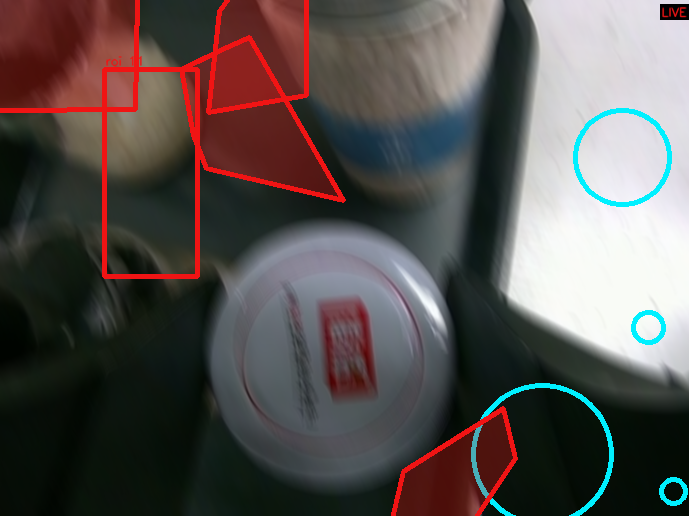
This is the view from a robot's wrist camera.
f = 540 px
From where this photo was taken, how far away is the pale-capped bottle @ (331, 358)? About 12.9cm
